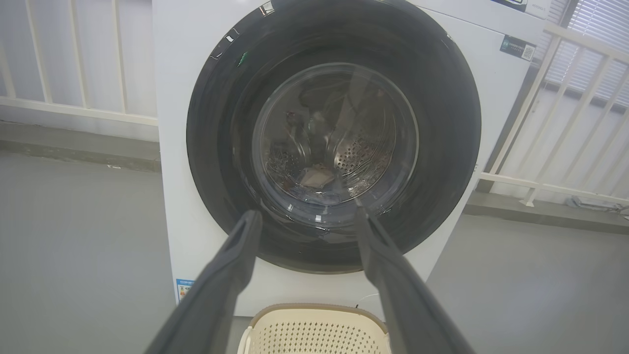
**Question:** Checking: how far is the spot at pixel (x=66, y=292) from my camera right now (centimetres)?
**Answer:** 55.3 cm

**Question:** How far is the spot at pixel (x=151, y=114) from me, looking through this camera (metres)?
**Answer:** 1.125 m

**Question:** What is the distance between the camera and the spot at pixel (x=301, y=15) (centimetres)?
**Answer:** 31.1 cm

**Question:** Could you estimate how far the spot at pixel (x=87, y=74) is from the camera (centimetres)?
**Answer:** 103.5 cm

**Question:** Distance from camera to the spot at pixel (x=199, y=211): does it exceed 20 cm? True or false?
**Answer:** true

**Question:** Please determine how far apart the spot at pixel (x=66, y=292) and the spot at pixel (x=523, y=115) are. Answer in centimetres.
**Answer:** 204.9 cm

